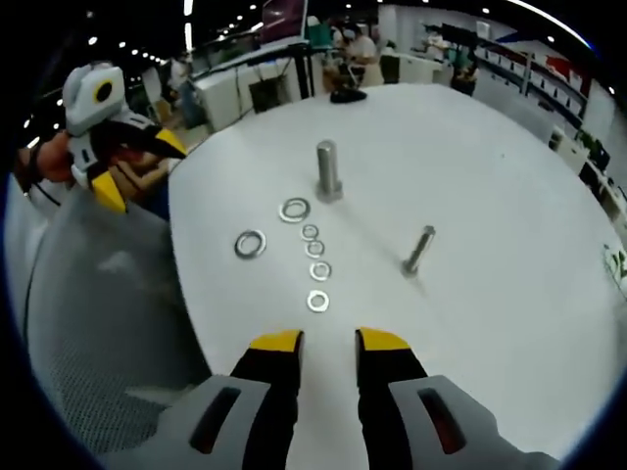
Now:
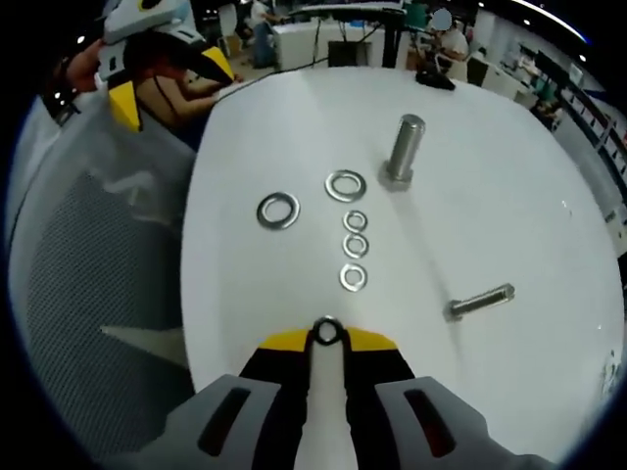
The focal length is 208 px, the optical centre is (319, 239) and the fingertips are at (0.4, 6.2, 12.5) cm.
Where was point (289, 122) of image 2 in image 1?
[236, 175]
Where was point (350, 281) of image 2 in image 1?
[319, 274]
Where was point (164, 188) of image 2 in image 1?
[149, 257]
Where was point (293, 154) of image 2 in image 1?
[247, 199]
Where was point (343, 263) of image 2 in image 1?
[309, 264]
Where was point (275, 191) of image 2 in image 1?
[243, 231]
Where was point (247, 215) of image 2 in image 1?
[228, 255]
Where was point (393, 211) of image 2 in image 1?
[335, 216]
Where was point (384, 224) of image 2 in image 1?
[331, 227]
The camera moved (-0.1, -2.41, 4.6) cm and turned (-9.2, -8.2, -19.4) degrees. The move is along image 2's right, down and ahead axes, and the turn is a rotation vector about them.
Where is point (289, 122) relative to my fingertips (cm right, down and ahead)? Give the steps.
In image 1: (236, 175)
Lens distortion: too large to triangulate
Depth ≈ 23.1 cm
Right of the camera ≈ -3.8 cm
Down from the camera ≈ -14.7 cm
Offset = (right, down, depth) − fingertips = (-3.8, -14.7, 23.1) − (0.4, 6.2, 12.5) = (-4.2, -20.9, 10.6) cm
Between the fingers? no
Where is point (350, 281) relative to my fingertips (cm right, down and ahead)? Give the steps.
In image 1: (319, 274)
Lens distortion: small
Without the rotation = (319, 274) rotated by (9.2, 8.2, 19.4) degrees = (342, 244)
Parallax in y = 244 − 281 = -37 px
Pixels from centre = 244 − 239 = 5 px
Depth = (focal length × move down − pixels from centre × move ahead) / parallax = (208 × (-2.41) − 5 × 4.6) / (-37) = (-501.28 − 23) / (-37) = -524.28 / (-37) = 14.2 cm
Right of the camera = (x − centre x) × depth / focal length = (350 − 319) × 14.2 / 208 = 2.1 cm
Down from the camera = (y − centre y) × depth / focal length = (281 − 239) × 14.2 / 208 = 2.9 cm
Offset = (right, down, depth) − fingertips = (2.1, 2.9, 14.2) − (0.4, 6.2, 12.5) = (1.7, -3.3, 1.7) cm
Between the fingers? no
